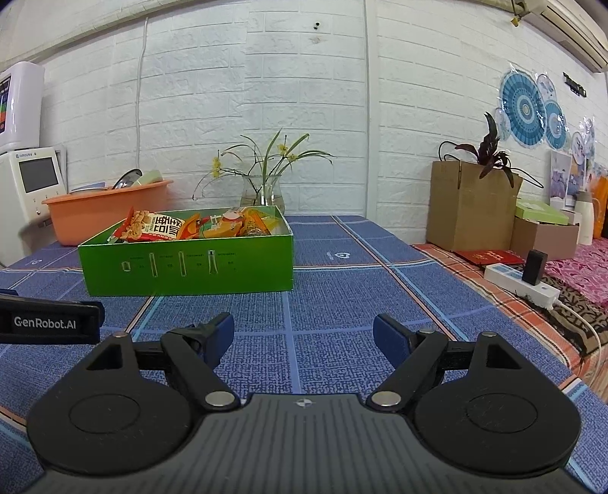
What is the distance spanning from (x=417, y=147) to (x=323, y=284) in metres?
0.623

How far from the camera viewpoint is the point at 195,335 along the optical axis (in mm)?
92

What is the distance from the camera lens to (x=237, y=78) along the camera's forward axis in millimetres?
660

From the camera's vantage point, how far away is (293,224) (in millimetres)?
695

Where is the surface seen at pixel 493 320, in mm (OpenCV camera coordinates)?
(207, 80, 256)

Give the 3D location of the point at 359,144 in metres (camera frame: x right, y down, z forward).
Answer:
(0.150, -0.293, 0.755)

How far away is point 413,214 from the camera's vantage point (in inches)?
32.85

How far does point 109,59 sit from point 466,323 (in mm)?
1075

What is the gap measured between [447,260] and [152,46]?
1033 millimetres

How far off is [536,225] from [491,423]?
0.868 m

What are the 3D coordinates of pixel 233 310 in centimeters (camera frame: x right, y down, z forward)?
(-7.8, 6.7, 29.3)

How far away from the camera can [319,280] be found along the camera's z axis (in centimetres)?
37.3

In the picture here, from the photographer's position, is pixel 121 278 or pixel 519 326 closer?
pixel 519 326

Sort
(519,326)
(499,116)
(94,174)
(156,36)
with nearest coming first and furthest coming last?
(519,326) < (156,36) < (94,174) < (499,116)

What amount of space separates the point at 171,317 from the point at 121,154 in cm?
67.3

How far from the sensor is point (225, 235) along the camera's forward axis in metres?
0.329

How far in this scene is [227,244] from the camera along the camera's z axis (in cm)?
30.7

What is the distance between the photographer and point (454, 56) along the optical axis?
0.683 metres

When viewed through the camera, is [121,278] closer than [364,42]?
Yes

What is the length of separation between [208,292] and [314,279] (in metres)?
0.139

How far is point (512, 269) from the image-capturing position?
52.3 centimetres

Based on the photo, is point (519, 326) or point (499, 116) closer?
point (519, 326)

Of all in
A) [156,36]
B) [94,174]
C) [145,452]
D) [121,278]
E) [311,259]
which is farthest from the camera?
[94,174]
